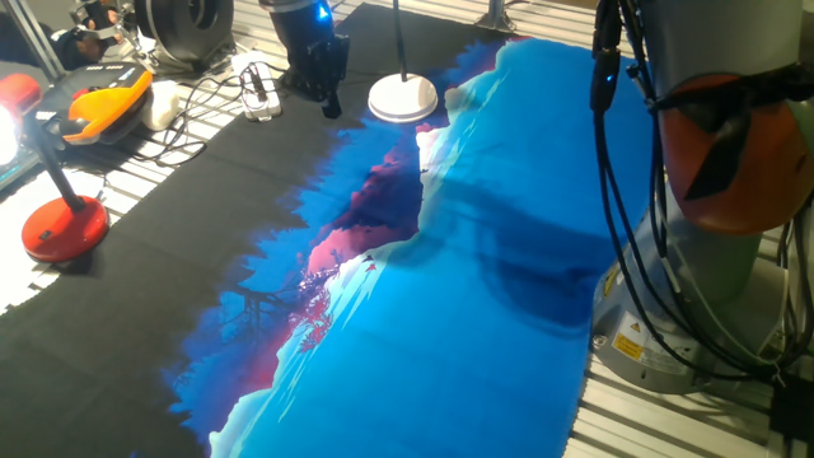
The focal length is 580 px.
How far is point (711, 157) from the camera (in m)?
0.487
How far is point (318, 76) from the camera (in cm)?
77.5
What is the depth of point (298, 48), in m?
0.735
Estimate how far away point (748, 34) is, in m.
0.450
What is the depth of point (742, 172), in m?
0.478
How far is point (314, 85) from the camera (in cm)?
80.4
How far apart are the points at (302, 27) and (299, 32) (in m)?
0.007
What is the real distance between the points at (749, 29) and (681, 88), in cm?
6.4
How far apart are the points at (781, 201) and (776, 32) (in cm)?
13.4
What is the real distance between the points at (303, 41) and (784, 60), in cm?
51.0
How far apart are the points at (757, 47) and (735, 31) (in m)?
0.021
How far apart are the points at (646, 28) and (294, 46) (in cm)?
41.7
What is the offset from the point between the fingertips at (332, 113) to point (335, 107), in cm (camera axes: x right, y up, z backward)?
0.5, 0.8, 0.7
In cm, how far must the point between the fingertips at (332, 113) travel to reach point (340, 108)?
1.5
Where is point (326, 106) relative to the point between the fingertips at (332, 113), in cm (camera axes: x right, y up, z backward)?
-0.5, 0.5, 2.8
